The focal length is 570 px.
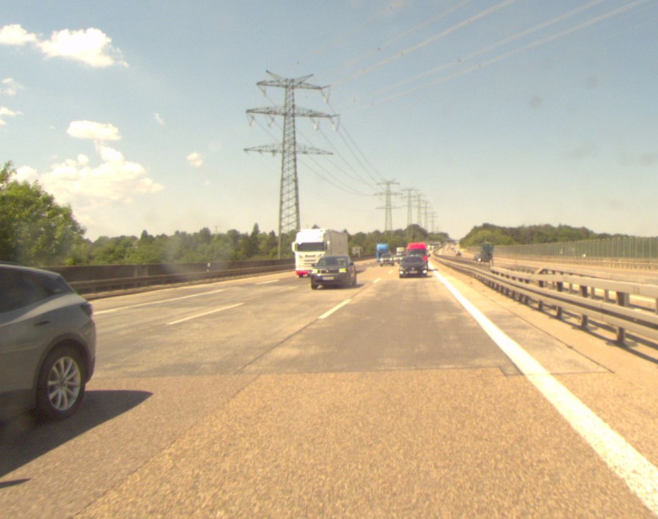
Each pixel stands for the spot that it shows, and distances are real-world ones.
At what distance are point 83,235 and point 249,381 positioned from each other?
2943 cm

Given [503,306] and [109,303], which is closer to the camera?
[503,306]

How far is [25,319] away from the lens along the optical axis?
19.0 ft

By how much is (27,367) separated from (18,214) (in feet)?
99.4

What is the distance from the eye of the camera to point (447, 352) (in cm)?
916

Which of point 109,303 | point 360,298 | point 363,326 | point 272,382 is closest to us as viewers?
point 272,382

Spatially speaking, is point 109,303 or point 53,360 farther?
point 109,303

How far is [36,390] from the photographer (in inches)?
226

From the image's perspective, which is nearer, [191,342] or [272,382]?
[272,382]

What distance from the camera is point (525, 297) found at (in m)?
16.4

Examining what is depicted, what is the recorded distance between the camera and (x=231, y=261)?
49.7 meters

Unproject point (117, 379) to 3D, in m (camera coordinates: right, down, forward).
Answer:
(-2.91, 1.73, 8.73)

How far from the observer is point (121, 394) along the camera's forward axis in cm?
774

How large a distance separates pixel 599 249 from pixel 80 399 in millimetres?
78577

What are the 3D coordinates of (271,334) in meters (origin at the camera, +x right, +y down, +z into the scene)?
(-1.09, 1.63, 12.57)

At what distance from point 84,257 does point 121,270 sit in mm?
4450

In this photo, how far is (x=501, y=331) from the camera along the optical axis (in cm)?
1125

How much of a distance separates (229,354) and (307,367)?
6.84 ft

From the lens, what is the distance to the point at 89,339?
657 cm

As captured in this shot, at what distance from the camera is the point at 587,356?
27.1ft

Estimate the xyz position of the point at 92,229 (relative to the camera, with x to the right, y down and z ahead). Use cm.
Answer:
(-1345, -176, 3600)

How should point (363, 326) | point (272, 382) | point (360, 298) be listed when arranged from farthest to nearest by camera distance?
point (360, 298)
point (363, 326)
point (272, 382)

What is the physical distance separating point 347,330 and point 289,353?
9.35 ft
